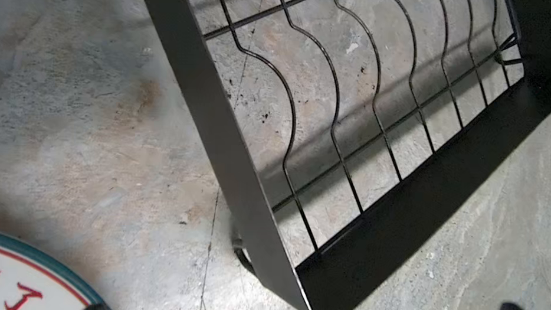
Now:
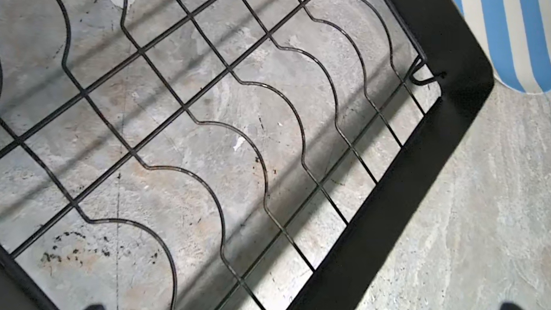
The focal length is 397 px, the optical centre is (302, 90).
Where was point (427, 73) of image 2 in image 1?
[515, 53]
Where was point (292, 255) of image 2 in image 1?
[386, 159]
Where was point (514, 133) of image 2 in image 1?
out of view
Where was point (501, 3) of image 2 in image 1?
out of view
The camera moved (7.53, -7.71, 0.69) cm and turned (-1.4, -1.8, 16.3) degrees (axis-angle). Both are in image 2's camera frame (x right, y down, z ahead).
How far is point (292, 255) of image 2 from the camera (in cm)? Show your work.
Same point in image 1: (386, 159)
Lens distortion: small, but non-square pixels can throw off triangulation
Depth ~ 25.5 cm
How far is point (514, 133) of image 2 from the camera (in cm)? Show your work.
Same point in image 1: out of view, so can't triangulate
Depth ~ 38.8 cm
